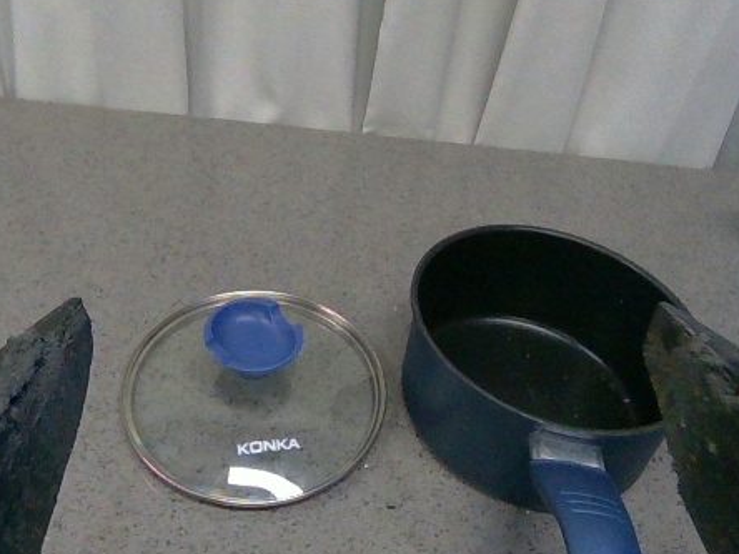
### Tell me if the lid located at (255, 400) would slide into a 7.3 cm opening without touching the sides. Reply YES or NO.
NO.

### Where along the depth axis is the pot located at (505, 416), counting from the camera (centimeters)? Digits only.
32.5

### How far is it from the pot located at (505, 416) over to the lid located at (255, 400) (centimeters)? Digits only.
16.2

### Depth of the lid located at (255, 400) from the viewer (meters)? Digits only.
0.420

